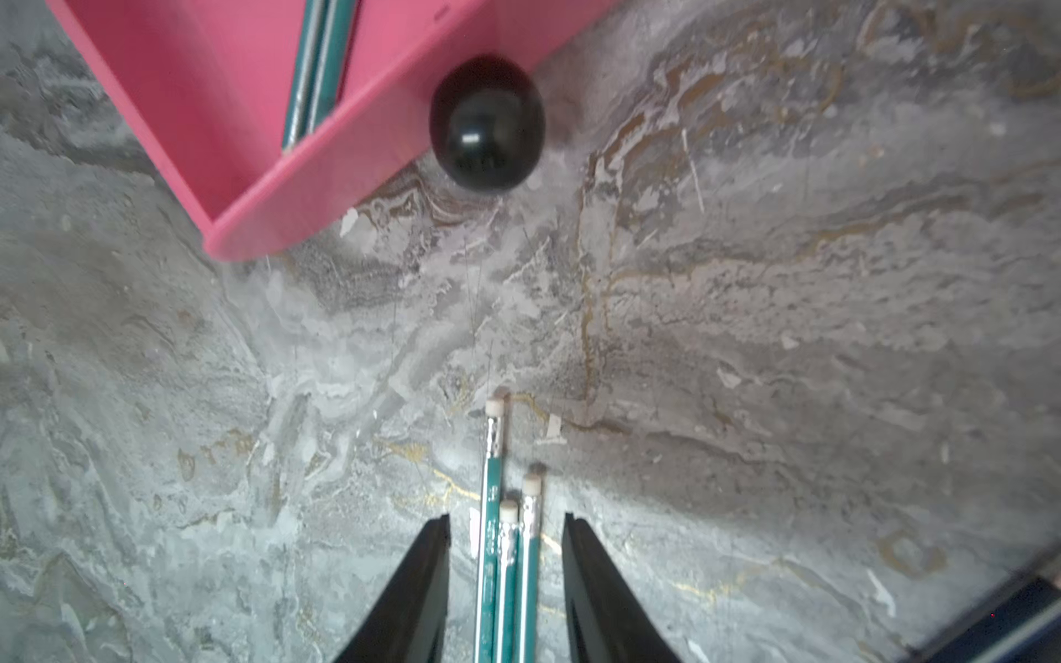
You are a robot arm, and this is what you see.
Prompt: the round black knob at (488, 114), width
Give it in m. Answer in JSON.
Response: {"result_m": 0.03}

